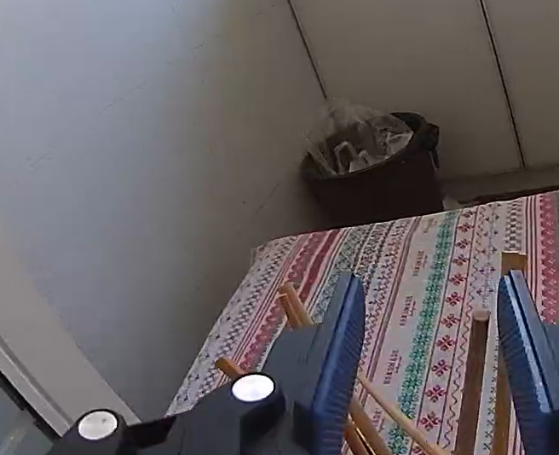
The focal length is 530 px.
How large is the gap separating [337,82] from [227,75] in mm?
322

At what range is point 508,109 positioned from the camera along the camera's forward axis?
38.20 inches

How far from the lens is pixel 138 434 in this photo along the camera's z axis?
0.273ft

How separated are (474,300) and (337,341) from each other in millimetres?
425

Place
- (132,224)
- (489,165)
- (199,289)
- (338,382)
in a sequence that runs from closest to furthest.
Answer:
(338,382)
(132,224)
(199,289)
(489,165)

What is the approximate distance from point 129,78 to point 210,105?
17.2 cm

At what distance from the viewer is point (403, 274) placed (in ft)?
1.843

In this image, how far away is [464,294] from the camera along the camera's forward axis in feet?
1.625

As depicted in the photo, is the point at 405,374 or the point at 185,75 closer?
the point at 405,374

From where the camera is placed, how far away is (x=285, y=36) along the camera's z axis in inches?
40.92

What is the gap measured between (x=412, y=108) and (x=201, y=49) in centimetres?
48.1

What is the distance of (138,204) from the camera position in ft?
2.315

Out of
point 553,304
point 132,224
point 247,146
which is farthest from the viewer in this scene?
point 247,146

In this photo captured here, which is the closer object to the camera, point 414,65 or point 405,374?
point 405,374

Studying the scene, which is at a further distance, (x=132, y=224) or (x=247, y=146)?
(x=247, y=146)

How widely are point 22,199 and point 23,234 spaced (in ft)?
0.126

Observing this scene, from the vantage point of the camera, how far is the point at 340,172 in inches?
40.99

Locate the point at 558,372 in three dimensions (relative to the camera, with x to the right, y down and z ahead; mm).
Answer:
(45, 26, 77)

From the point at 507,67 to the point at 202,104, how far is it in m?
0.586

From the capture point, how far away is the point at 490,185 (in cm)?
108.9

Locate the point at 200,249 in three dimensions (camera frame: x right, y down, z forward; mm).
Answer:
(-121, 35, 797)

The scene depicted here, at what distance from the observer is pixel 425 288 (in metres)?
0.530

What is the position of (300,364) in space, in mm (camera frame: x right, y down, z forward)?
(3, 24, 93)
